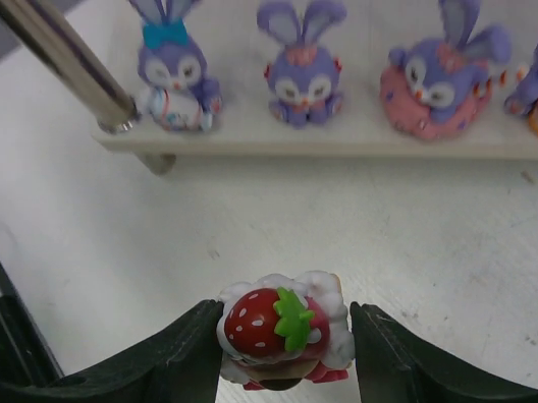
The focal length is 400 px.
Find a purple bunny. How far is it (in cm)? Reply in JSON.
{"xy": [303, 76], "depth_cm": 19.7}
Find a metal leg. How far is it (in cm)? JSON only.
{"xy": [160, 163], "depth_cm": 30.7}
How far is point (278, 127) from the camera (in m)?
0.244
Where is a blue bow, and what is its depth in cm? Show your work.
Position in the image: (155, 35)
Edges: (144, 37), (187, 34)
Span in the image = √((187 - 144)² + (37 - 34)²) = 43 px
Physical span ≈ 2.2 cm
Depth = focal length × physical span / span in the image = 400 × 2.2 / 43 = 20.5 cm
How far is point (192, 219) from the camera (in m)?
0.306
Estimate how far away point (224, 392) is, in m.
0.271
